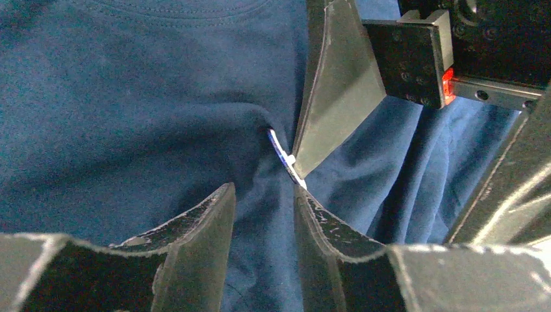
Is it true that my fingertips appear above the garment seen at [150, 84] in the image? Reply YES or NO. NO
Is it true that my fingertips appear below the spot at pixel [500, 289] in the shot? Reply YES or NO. NO
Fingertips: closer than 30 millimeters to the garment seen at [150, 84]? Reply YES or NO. NO
